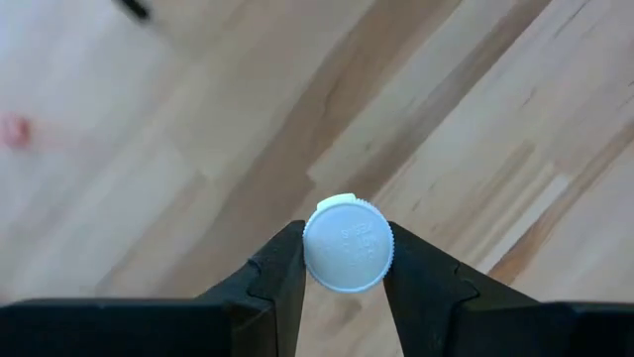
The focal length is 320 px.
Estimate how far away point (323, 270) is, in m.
0.088
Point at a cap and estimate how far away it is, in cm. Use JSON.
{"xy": [349, 238], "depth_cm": 8.7}
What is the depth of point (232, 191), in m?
0.229
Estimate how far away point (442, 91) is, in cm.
22.3
